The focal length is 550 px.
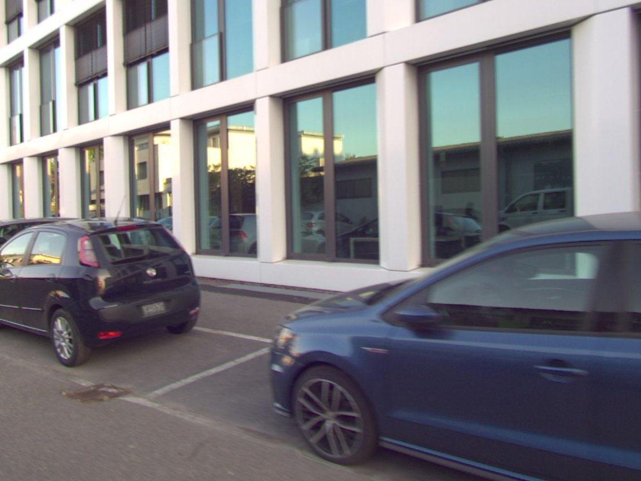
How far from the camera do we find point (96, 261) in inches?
221

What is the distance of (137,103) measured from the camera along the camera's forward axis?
1347 centimetres

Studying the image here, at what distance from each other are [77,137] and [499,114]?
1126 cm

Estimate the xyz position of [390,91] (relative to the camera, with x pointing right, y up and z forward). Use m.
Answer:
(0.99, 2.08, 8.08)

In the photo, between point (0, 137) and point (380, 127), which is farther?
point (0, 137)

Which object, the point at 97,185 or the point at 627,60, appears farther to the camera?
the point at 97,185

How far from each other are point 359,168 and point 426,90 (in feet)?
70.1

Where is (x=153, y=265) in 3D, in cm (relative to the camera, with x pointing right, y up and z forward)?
(-181, -27, 583)

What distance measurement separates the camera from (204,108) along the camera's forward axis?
35.3 ft

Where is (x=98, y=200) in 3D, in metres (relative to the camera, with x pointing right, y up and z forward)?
(-6.05, 1.04, 14.39)

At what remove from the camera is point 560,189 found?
74.3 feet

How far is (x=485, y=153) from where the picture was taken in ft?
25.3

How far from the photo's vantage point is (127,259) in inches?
218

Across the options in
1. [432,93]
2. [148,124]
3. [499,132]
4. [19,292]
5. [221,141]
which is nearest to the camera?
[19,292]

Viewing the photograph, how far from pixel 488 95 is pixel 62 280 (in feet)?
19.0

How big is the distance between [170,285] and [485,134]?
457cm

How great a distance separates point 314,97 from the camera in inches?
377

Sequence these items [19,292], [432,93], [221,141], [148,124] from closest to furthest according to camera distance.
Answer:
[19,292]
[432,93]
[221,141]
[148,124]

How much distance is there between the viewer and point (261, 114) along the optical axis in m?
9.76

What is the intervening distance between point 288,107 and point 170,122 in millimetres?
3072

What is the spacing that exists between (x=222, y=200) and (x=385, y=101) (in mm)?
4265

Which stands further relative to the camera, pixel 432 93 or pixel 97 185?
pixel 97 185

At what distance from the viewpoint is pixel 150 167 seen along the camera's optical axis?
12.7 m
